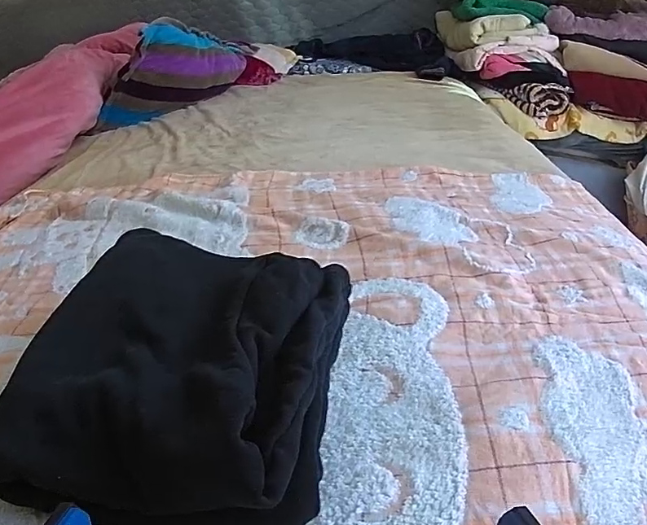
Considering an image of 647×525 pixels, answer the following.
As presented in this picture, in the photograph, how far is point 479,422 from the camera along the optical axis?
0.285 meters

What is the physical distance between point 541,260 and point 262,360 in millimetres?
342

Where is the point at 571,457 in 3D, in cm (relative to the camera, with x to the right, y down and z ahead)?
(15.1, 10.9, 25.7)

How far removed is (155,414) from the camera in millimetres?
220

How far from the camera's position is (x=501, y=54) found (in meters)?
1.479

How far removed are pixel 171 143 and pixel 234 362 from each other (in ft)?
2.613

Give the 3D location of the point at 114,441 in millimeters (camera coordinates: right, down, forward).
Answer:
(-101, 83, 215)

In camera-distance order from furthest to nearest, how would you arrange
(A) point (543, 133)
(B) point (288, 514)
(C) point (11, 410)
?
(A) point (543, 133) → (C) point (11, 410) → (B) point (288, 514)

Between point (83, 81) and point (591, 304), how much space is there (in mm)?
1124

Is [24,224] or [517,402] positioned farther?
[24,224]

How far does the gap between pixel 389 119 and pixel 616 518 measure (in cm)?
94.7

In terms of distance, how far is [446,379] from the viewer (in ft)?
1.068

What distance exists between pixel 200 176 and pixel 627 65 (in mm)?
1456

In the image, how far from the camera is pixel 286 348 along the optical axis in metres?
0.274

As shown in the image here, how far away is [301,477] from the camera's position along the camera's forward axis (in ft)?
0.695

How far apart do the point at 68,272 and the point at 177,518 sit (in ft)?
1.190

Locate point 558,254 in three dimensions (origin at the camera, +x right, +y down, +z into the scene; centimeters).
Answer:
(24.9, -1.8, 49.4)

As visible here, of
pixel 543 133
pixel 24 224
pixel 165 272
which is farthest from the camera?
pixel 543 133

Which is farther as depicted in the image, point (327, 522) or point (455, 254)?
point (455, 254)

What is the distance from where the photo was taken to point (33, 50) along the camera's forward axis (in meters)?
1.838

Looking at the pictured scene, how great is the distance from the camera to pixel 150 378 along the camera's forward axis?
24.6 centimetres

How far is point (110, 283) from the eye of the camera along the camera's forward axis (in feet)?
1.062

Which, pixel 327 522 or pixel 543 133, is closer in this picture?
pixel 327 522
